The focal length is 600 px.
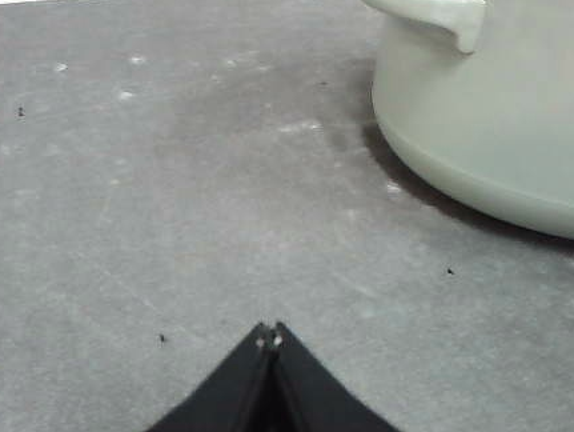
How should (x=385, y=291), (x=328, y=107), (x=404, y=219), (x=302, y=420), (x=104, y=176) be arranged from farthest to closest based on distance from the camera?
(x=328, y=107) → (x=104, y=176) → (x=404, y=219) → (x=385, y=291) → (x=302, y=420)

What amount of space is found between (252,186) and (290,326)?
0.391ft

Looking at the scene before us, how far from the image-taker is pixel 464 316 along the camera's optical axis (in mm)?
284

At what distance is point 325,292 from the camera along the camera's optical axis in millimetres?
294

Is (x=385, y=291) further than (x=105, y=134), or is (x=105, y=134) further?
(x=105, y=134)

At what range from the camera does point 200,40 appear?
57.6 cm

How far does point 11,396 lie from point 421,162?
0.24 m

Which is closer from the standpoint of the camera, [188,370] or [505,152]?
[188,370]

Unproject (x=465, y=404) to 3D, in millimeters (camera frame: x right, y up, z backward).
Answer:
(71, -75, -243)

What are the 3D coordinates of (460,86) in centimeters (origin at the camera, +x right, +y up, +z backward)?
(8.5, 6.4, -30.0)

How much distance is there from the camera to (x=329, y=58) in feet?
1.79

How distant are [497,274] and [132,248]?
0.19 meters

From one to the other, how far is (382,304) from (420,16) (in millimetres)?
134

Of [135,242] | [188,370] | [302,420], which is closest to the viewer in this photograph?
[302,420]

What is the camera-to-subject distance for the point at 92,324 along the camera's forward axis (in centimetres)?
27.3

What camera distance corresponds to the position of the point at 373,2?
291 millimetres

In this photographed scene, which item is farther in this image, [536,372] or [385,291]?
[385,291]

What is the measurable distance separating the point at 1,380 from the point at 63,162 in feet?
0.58

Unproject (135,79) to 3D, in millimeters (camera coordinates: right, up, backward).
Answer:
(-126, 113, -499)

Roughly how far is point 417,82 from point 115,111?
234 millimetres

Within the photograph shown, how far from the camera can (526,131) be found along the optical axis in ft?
0.94

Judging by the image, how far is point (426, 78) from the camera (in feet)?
1.04

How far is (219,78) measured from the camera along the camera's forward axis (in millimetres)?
505
